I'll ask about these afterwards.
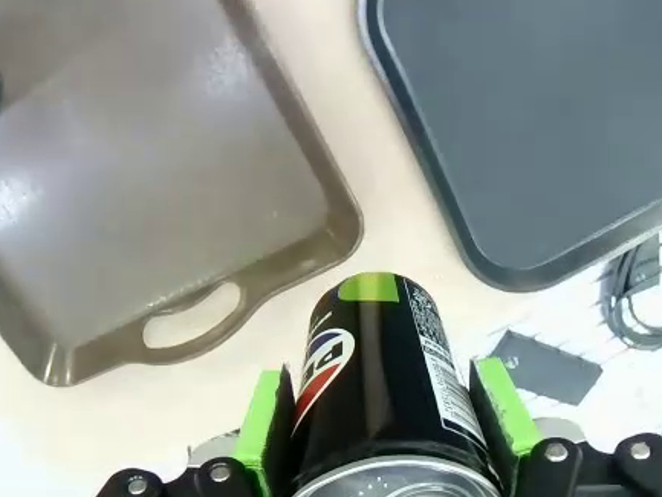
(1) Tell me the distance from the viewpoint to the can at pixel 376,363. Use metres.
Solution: Approximately 0.140 meters
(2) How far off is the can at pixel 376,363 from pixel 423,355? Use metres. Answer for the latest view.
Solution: Approximately 0.013 meters
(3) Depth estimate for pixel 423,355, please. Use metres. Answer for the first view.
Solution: Approximately 0.144 meters
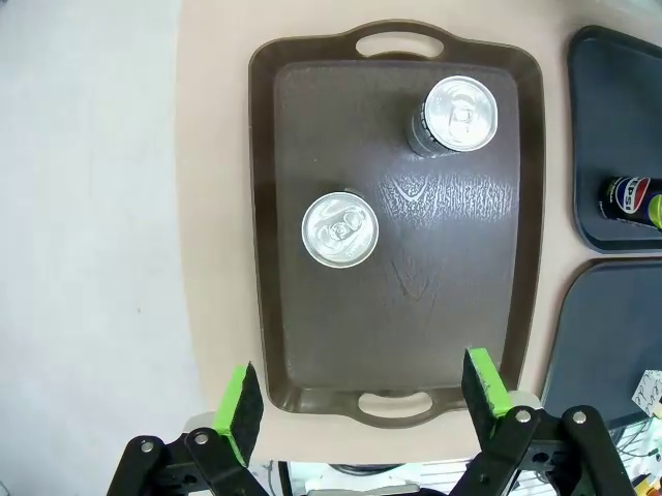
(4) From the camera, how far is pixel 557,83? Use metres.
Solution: Approximately 0.324 meters
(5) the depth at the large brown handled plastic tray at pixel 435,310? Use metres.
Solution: Approximately 0.386 meters
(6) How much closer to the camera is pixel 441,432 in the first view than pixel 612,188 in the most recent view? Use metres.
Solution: 0.204 meters
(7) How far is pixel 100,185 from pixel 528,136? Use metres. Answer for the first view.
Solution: Approximately 0.293 meters
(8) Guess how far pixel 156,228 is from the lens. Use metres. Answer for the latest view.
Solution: Approximately 0.402 meters
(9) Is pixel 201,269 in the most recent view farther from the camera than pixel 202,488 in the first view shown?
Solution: Yep
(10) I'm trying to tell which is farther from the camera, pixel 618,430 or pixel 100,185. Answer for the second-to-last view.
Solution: Pixel 618,430
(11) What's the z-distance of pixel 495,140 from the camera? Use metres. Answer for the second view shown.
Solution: Approximately 0.343 meters
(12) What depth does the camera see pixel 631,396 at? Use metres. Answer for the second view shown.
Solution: Approximately 0.403 meters
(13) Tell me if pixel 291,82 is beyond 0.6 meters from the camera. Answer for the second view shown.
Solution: Nope
